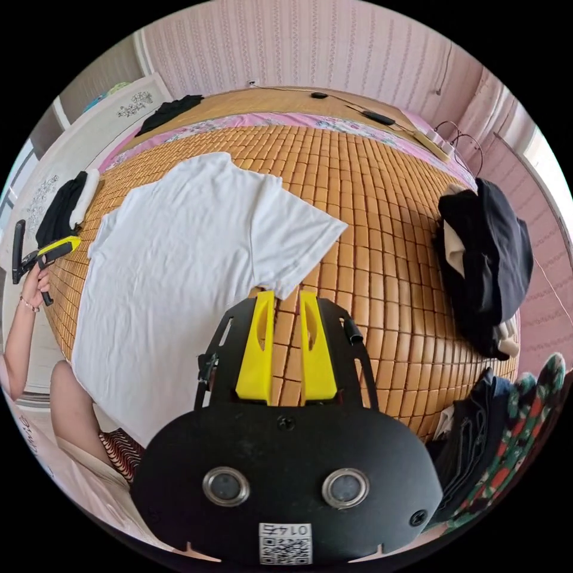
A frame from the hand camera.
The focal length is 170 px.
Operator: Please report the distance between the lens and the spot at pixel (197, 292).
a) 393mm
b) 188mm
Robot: b) 188mm
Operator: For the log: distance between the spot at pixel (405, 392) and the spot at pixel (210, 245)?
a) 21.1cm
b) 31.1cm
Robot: b) 31.1cm
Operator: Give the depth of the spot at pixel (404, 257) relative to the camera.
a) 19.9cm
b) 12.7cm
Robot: a) 19.9cm
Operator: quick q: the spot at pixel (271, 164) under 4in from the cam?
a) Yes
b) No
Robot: b) No
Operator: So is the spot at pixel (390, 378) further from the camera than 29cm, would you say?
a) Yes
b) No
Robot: b) No
